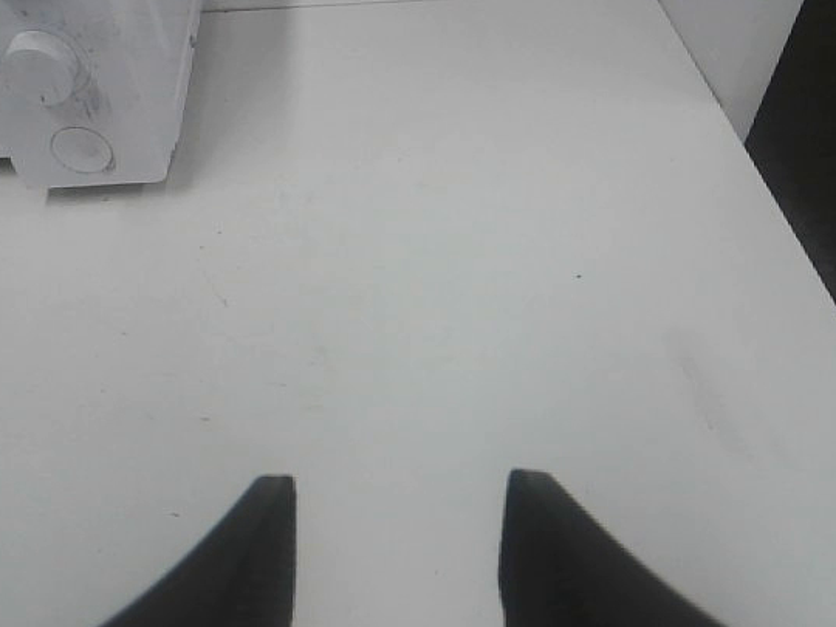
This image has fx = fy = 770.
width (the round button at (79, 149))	36 millimetres
